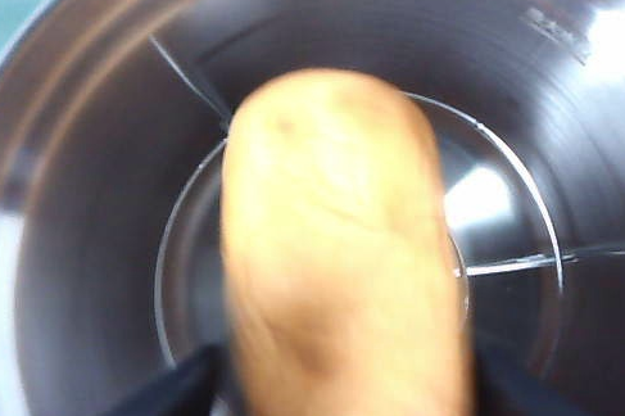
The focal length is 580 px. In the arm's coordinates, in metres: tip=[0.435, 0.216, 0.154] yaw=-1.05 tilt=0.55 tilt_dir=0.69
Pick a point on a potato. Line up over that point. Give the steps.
Potato: pixel (345, 295)
Where the gripper would land: (347, 363)
Error right in the picture ≈ 0.001 m
Error up in the picture ≈ 0.013 m
Picture right, in the arm's axes = (cos(yaw), sin(yaw)) = (cos(-1.05), sin(-1.05)) = (0.498, -0.867)
Picture up, in the arm's axes = (-sin(yaw), cos(yaw)) = (0.867, 0.498)
Move = error right · picture right + error up · picture up = 0.001 · (0.498, -0.867) + 0.013 · (0.867, 0.498) = (0.012, 0.006) m
Target = tip + move = (0.435, 0.216) + (0.012, 0.006) = (0.447, 0.222) m
Length of the move = √(0.012² + 0.006²) = 0.013 m
Lined up before moving (within 0.02 m)? 0.013 < 0.02, so yes
